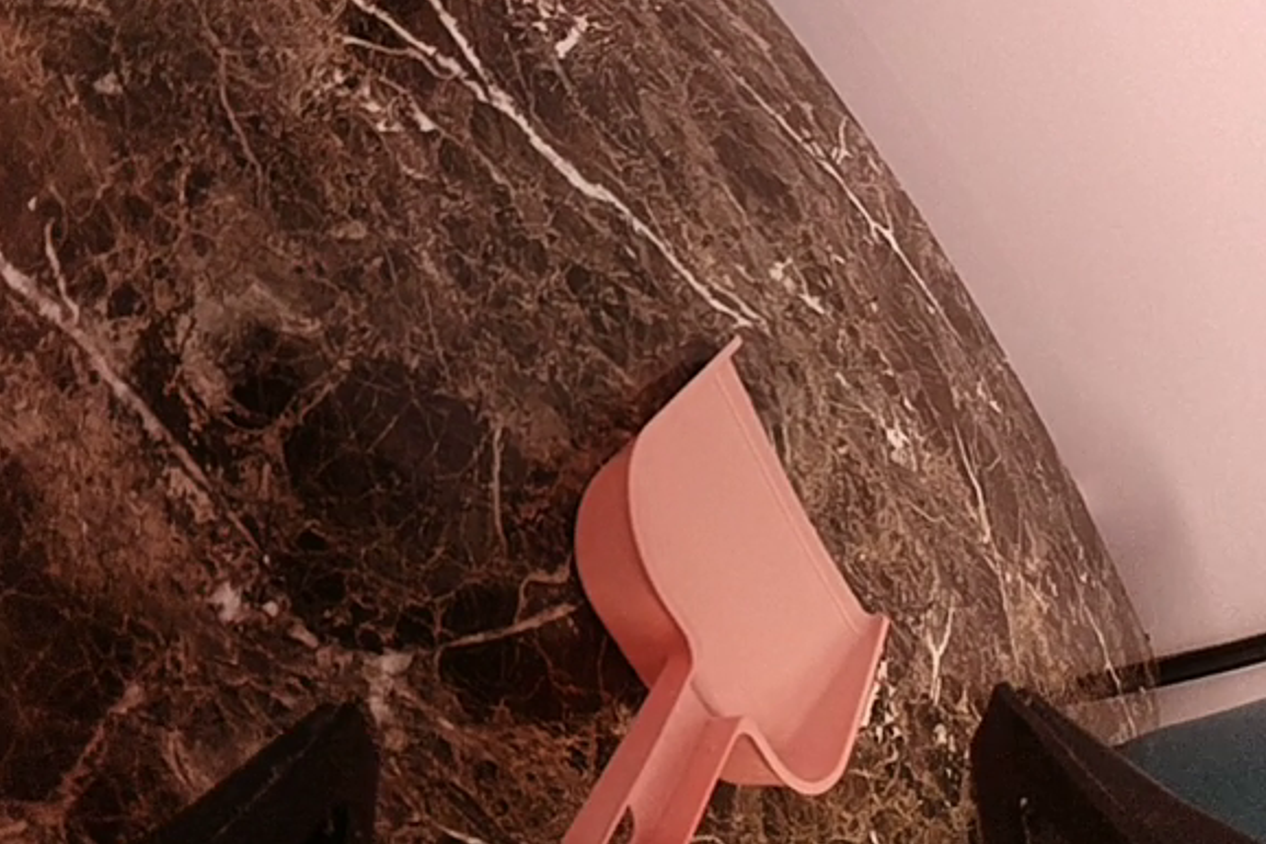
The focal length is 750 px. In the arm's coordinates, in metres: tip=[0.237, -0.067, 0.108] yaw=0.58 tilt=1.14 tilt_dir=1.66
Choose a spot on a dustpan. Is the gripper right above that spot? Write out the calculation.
Dustpan: at (710, 577)
Spot straight below the gripper: (372, 730)
Error right in the image ~ 0.117 m
Error up in the image ~ 0.058 m
Image right, in the arm's axes = (cos(yaw), sin(yaw)) = (cos(0.58), sin(0.58)) = (0.836, 0.548)
Image up, in the arm's axes = (-sin(yaw), cos(yaw)) = (-0.548, 0.836)
Move = error right * image right + error up * image up = 0.117 * (0.836, 0.548) + 0.058 * (-0.548, 0.836) = (0.066, 0.113) m
Target = tip + move = (0.237, -0.067) + (0.066, 0.113) = (0.303, 0.046) m
Distance to move = sqrt(0.066**2 + 0.113**2) = 0.131 m
Lined up (within 0.02 m)? 0.131 >= 0.02, so no
